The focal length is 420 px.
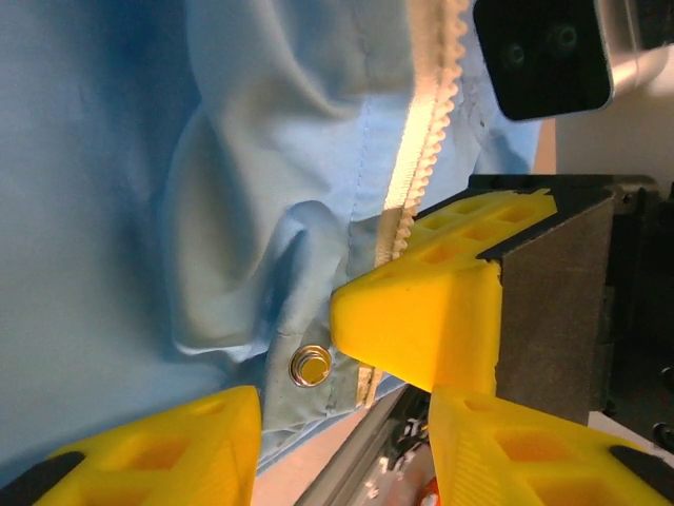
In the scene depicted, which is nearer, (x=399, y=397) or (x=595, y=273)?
(x=595, y=273)

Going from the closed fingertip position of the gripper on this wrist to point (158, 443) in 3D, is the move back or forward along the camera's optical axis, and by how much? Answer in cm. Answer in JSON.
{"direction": "back", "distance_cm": 2.3}

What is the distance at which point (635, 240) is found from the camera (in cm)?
10.8

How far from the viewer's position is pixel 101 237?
0.275 feet

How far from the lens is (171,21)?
8.4 cm

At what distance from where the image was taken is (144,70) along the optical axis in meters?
0.083

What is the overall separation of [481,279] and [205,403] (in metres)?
0.061

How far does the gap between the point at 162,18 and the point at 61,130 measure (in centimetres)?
3.0

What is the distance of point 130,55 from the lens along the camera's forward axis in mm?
80

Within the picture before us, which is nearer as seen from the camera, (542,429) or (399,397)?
(542,429)

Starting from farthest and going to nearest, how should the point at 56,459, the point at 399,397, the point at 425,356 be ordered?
the point at 399,397 → the point at 425,356 → the point at 56,459

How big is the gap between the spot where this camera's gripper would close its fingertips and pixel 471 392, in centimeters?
2.8

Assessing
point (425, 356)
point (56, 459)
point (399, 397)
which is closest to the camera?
point (56, 459)

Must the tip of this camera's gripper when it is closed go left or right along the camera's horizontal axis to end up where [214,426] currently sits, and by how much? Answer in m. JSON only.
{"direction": "left", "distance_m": 0.023}

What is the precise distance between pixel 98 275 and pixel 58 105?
0.033m

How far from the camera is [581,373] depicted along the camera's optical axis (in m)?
0.103

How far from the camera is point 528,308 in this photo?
0.298ft

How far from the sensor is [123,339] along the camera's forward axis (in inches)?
3.69

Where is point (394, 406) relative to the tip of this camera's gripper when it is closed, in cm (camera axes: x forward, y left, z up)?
(27.5, -4.9, -10.2)

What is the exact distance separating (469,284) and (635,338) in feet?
0.207

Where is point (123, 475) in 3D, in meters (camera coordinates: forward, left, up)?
(0.058, 0.030, -0.032)

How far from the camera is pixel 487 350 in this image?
87 mm

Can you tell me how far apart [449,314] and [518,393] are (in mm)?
26

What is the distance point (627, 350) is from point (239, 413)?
0.106 m

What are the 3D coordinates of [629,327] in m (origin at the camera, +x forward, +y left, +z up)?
(0.114, -0.081, -0.021)

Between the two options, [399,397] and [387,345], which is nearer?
[387,345]

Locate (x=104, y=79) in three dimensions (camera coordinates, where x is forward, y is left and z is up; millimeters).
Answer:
(77, 44, 32)
